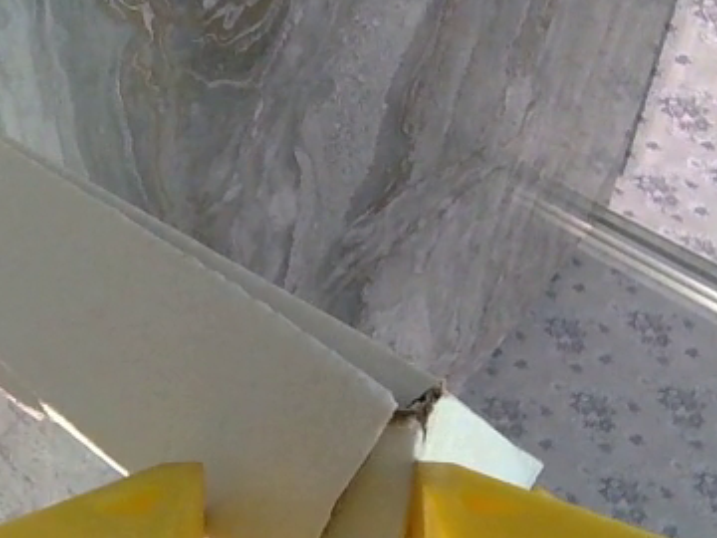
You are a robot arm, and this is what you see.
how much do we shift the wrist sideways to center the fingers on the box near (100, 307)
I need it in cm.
Around 2.7 cm to the left.

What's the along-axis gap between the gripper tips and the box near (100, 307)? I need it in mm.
About 21 mm along the axis.

